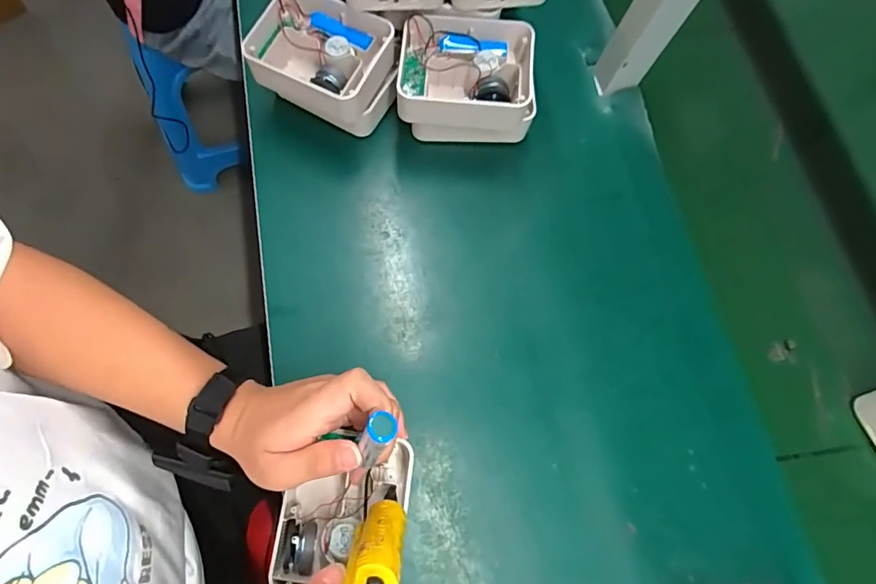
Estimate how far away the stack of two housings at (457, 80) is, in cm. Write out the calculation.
Edges: (396, 77), (533, 77)
Actual size ≈ 14.5 cm
Size in the image = 533 − 396 = 137 px
Focal length ≈ 480 px
Distance = focal length × actual size / size in the image = 480 × 14.5 / 137 = 50.8 cm
